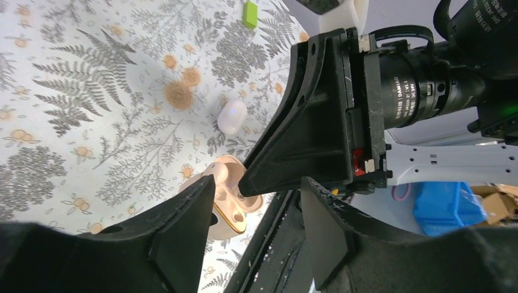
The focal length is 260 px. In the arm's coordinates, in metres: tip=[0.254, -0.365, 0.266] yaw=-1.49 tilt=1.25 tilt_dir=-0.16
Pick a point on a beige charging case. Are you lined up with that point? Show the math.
Beige charging case: at (233, 204)
Going straight down, the gripper lands at: (145, 208)
Gap right in the image ≈ 0.009 m
Gap up in the image ≈ -0.009 m
Image right, in the arm's axes = (cos(yaw), sin(yaw)) = (cos(-1.49), sin(-1.49)) = (0.081, -0.997)
Image up, in the arm's axes = (-sin(yaw), cos(yaw)) = (0.997, 0.081)
Move = gap right * image right + gap up * image up = 0.009 * (0.081, -0.997) + (-0.009) * (0.997, 0.081) = (-0.008, -0.010) m
Goal = tip + move = (0.254, -0.365) + (-0.008, -0.010) = (0.246, -0.375) m
Distance to move = sqrt((-0.008)^2 + (-0.010)^2) = 0.013 m
Lined up (within 0.02 m)? 0.013 < 0.02, so yes
